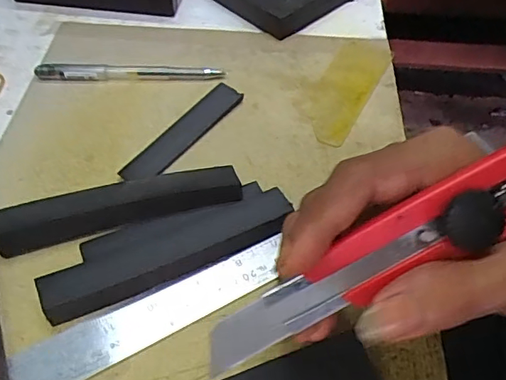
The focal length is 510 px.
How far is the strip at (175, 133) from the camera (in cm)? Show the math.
Opposite edges: (130, 180), (234, 89)
Real size across the view ~ 9.8 cm
Size in pixels = sqrt((234 - 130)**2 + (180 - 89)**2) = 138 px
Distance = focal length * real size / size in pixels = 510 * 9.8 / 138 = 36.2 cm
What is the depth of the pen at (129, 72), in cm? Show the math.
Opposite edges: (34, 72), (225, 72)
Real size across the view ~ 15.0 cm
Size in pixels = 225 - 34 = 191 px
Distance = focal length * real size / size in pixels = 510 * 15.0 / 191 = 40.1 cm
